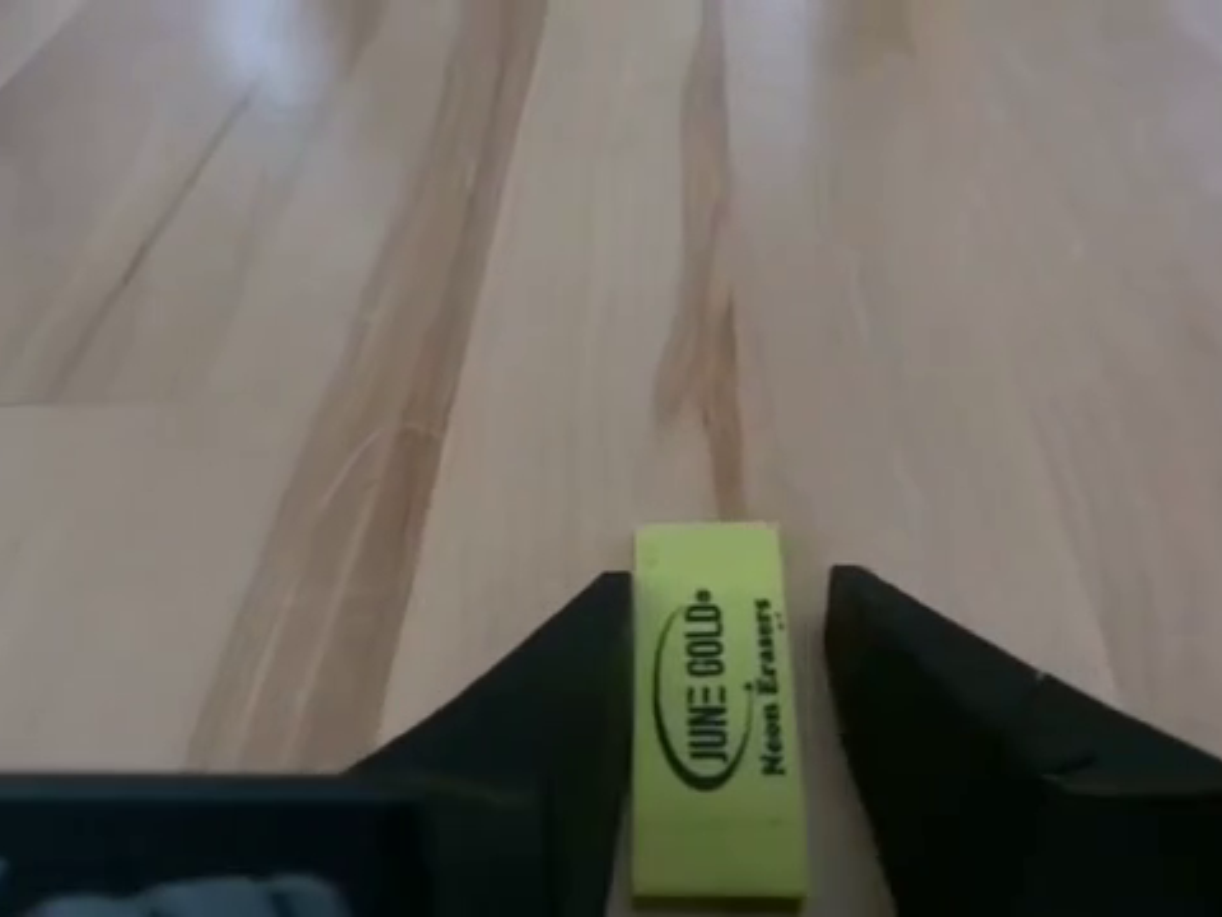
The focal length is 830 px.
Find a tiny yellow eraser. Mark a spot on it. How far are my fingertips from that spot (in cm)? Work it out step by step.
Where the fingertips would meet: at (727, 604), depth ~ 10.9 cm
Tiny yellow eraser: at (726, 816), depth ~ 7.9 cm
Forward = object depth - fingertip depth = 7.9 - 10.9 = -3.0 cm
Right of the fingertips ~ -0.3 cm
Down from the fingertips ~ 1.5 cm
Distance = sqrt(forward**2 + right**2 + down**2) = sqrt((-3.0)**2 + (-0.3)**2 + 1.5**2) = 3.4 cm
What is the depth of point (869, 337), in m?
0.112
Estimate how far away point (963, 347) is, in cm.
11.0
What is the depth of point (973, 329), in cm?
11.2
